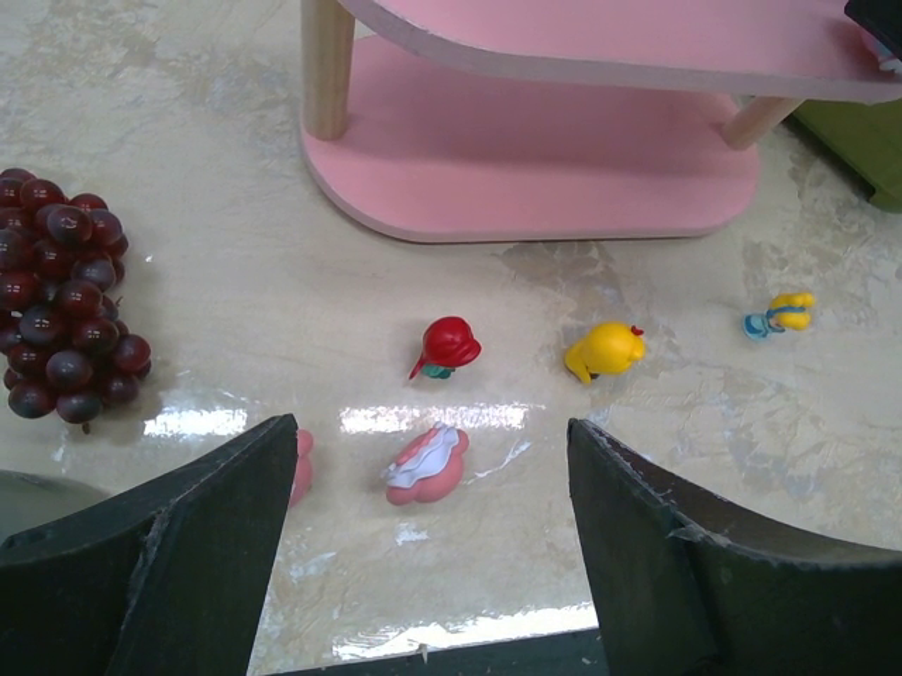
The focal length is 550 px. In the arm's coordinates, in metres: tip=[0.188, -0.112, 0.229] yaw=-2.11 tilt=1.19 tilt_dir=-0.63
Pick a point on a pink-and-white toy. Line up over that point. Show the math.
Pink-and-white toy: at (427, 471)
Going straight down, the gripper lands at: (366, 492)
Offset right in the picture ≈ 0.030 m
Offset up in the picture ≈ 0.007 m
Picture right, in the arm's axes = (cos(yaw), sin(yaw)) = (cos(-2.11), sin(-2.11)) = (-0.513, -0.858)
Picture up, in the arm's axes = (-sin(yaw), cos(yaw)) = (0.858, -0.513)
Move = offset right × picture right + offset up × picture up = 0.030 × (-0.513, -0.858) + 0.007 × (0.858, -0.513) = (-0.009, -0.029) m
New position = tip + move = (0.188, -0.112) + (-0.009, -0.029) = (0.179, -0.141) m
Length of the move = √((-0.009)² + (-0.029)²) = 0.030 m
Already lined up (within 0.02 m)? 0.030 ≥ 0.02, so no
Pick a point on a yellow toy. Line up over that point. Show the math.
Yellow toy: at (612, 345)
Going straight down, the gripper lands at: (366, 492)
Offset right in the picture ≈ 0.155 m
Offset up in the picture ≈ 0.094 m
Picture right, in the arm's axes = (cos(yaw), sin(yaw)) = (cos(-2.11), sin(-2.11)) = (-0.513, -0.858)
Picture up, in the arm's axes = (-sin(yaw), cos(yaw)) = (0.858, -0.513)
Move = offset right × picture right + offset up × picture up = 0.155 × (-0.513, -0.858) + 0.094 × (0.858, -0.513) = (0.001, -0.181) m
New position = tip + move = (0.188, -0.112) + (0.001, -0.181) = (0.189, -0.293) m
Length of the move = √(0.001² + (-0.181)²) = 0.181 m
Already lined up (within 0.02 m)? 0.181 ≥ 0.02, so no
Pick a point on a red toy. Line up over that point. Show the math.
Red toy: at (448, 344)
Going straight down, the gripper lands at: (366, 492)
Offset right in the picture ≈ 0.043 m
Offset up in the picture ≈ 0.086 m
Picture right, in the arm's axes = (cos(yaw), sin(yaw)) = (cos(-2.11), sin(-2.11)) = (-0.513, -0.858)
Picture up, in the arm's axes = (-sin(yaw), cos(yaw)) = (0.858, -0.513)
Move = offset right × picture right + offset up × picture up = 0.043 × (-0.513, -0.858) + 0.086 × (0.858, -0.513) = (0.052, -0.081) m
New position = tip + move = (0.188, -0.112) + (0.052, -0.081) = (0.240, -0.193) m
Length of the move = √(0.052² + (-0.081)²) = 0.096 m
Already lined up (within 0.02 m)? 0.096 ≥ 0.02, so no
